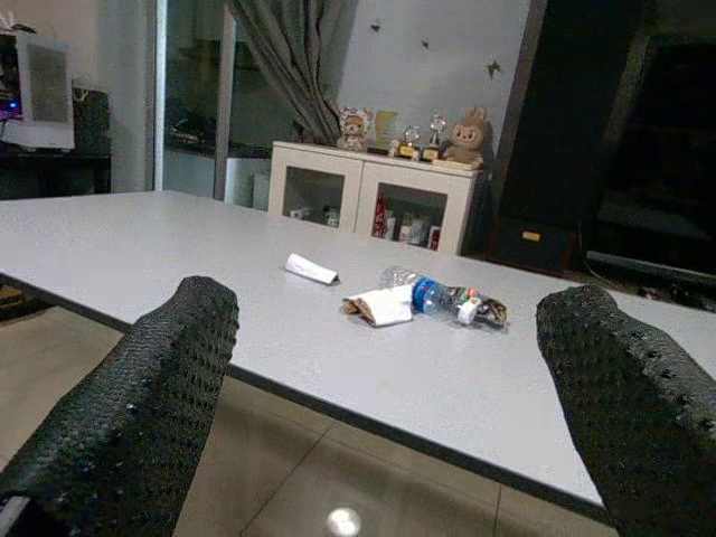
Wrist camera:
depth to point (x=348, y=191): 153.0 cm
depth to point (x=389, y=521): 114.5 cm
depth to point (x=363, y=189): 150.9 cm
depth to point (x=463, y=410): 43.6 cm
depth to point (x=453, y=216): 141.3 cm
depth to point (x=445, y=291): 66.6 cm
